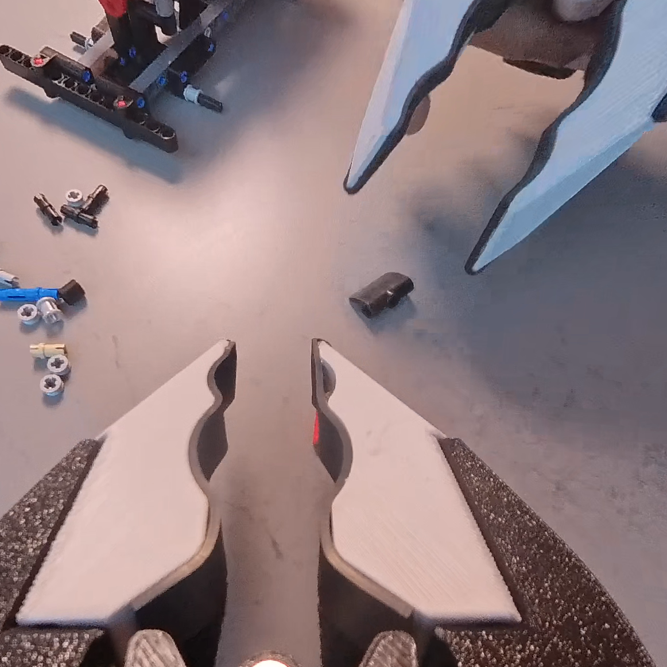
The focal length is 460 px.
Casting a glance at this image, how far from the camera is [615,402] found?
19.9 cm

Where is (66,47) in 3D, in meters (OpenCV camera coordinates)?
(-0.148, -0.150, 0.261)

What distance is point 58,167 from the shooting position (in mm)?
217

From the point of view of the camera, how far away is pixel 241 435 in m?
0.16

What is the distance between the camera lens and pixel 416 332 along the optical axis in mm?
202

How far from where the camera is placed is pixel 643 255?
24.5cm

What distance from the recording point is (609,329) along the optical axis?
0.22 m

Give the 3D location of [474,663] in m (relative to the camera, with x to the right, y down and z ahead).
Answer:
(0.018, 0.042, 0.055)

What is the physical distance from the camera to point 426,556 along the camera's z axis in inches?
2.74

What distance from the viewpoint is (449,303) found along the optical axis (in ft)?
0.70

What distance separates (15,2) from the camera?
0.27 metres

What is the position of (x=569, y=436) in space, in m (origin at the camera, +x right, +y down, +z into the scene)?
(0.090, 0.043, 0.187)
